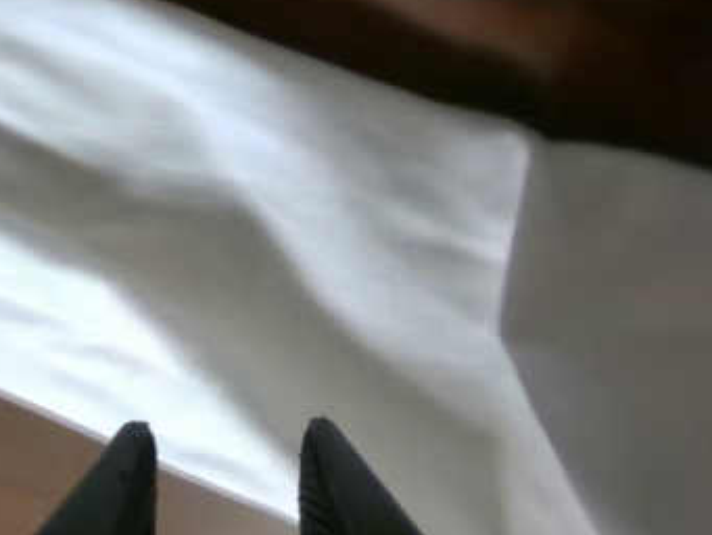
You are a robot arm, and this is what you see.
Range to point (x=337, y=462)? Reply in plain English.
0.081 meters from the camera.
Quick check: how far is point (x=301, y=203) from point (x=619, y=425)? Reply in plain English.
They're about 0.080 meters apart.
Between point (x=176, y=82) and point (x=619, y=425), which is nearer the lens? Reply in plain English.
Point (x=176, y=82) sits closer.
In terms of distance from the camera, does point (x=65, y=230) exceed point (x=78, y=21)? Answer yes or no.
yes
